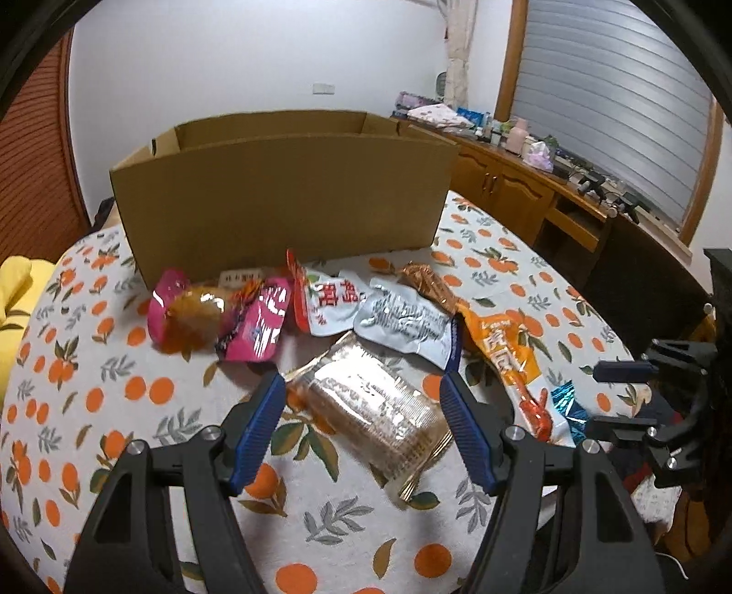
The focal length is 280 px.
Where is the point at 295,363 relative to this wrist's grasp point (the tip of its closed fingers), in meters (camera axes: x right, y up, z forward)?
(-0.046, -0.005, 0.052)

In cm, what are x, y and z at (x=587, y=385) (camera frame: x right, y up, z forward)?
(20.5, -7.5, 18.9)

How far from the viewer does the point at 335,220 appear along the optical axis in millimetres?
240

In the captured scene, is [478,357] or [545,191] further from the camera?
[545,191]

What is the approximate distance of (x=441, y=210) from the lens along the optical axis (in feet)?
0.919

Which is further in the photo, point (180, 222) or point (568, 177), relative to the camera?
point (568, 177)

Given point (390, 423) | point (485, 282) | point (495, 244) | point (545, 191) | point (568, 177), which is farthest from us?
point (568, 177)

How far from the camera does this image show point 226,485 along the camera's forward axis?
5.7cm

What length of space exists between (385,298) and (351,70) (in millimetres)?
2212

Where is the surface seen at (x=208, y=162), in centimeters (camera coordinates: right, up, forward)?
(-10.9, 9.9, 15.7)

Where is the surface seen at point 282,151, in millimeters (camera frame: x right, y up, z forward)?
(-59, 110, 176)

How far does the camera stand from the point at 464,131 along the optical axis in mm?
1480

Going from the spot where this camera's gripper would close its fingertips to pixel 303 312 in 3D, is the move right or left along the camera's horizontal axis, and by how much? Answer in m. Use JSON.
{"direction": "left", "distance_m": 0.039}

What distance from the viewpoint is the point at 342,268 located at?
0.868 ft

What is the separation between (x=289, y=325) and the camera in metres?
0.205

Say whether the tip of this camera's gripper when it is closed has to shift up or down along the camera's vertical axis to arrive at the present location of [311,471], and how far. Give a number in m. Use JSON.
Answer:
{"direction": "down", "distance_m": 0.057}

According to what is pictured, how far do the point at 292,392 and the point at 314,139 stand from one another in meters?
0.176

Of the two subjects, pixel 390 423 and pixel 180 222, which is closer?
pixel 390 423

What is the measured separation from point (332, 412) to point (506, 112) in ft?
7.071

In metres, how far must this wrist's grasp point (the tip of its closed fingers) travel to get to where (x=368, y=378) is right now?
0.029

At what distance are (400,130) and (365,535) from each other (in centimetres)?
40.4

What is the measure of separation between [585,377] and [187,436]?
32.1 cm

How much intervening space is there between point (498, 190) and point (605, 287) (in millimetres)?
860

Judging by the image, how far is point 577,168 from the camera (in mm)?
1115

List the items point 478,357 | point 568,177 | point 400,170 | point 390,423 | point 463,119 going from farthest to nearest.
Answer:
point 463,119, point 568,177, point 400,170, point 478,357, point 390,423

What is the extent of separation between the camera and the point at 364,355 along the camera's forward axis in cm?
17.1

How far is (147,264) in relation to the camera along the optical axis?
0.189 m
